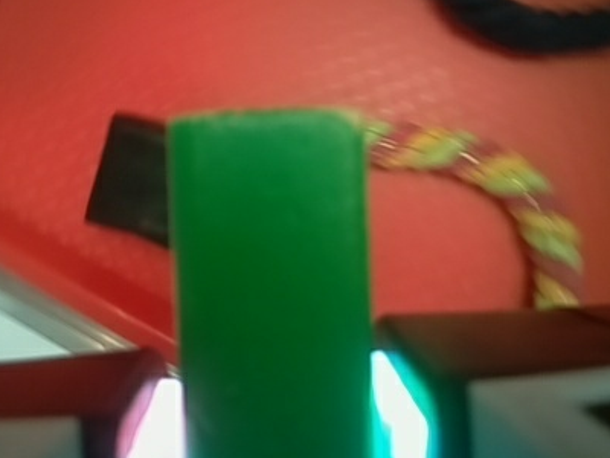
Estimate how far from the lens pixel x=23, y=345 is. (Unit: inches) Maybe 8.8 inches.
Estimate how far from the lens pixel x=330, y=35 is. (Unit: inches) Maybe 8.2 inches.
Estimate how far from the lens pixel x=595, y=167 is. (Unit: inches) Maybe 8.1 inches.
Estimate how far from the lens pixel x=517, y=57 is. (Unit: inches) Maybe 8.1 inches.
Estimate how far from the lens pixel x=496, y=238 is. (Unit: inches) Maybe 8.2 inches.
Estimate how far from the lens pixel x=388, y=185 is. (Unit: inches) Maybe 8.1 inches.
